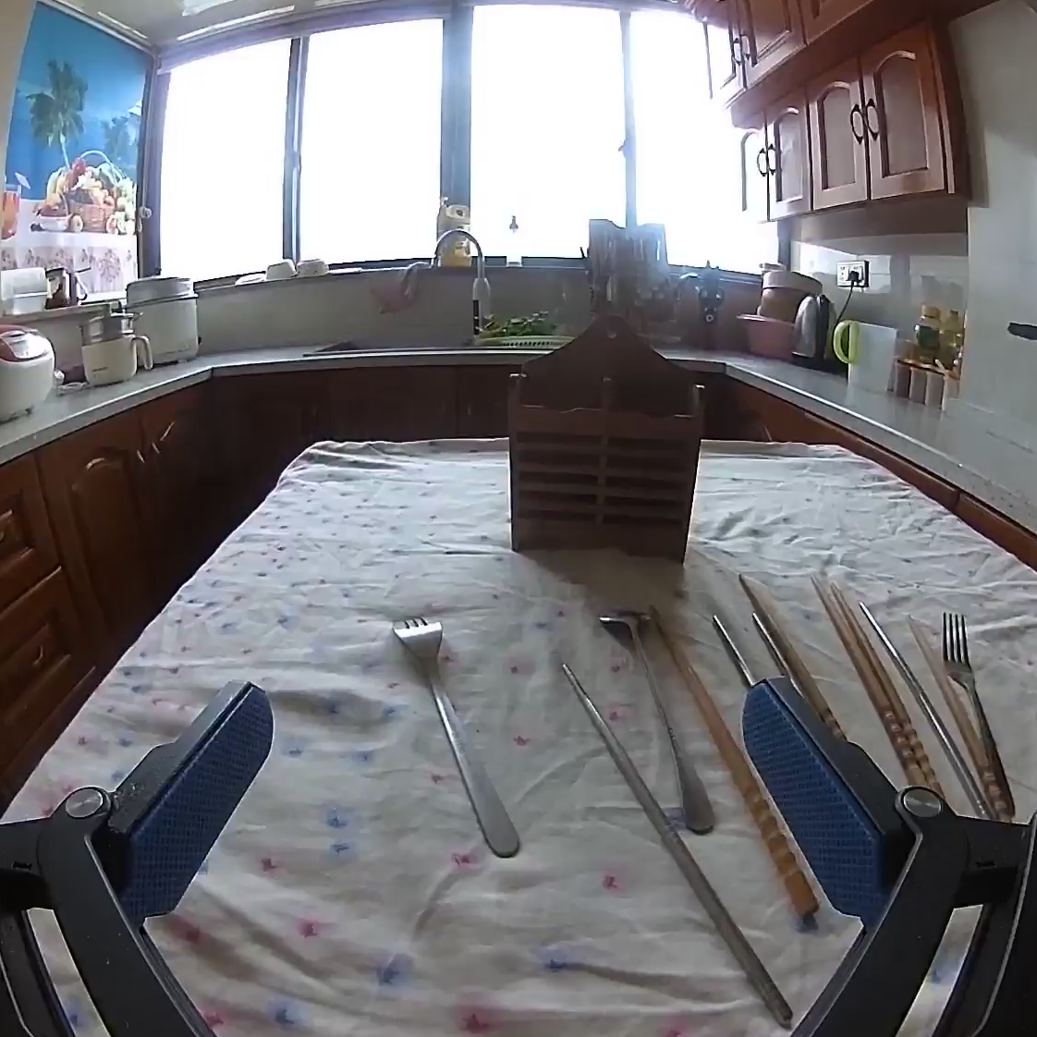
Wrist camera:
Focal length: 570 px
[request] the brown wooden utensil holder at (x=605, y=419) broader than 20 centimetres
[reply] No
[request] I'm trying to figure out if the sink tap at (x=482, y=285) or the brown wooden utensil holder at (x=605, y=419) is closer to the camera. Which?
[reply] The brown wooden utensil holder is in front.
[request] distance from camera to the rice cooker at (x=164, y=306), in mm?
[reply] I'd say 1521 millimetres.
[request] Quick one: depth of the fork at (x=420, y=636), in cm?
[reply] Looks like 32.0 centimetres.
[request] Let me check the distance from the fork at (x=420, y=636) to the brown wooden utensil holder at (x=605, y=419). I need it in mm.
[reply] 205 millimetres
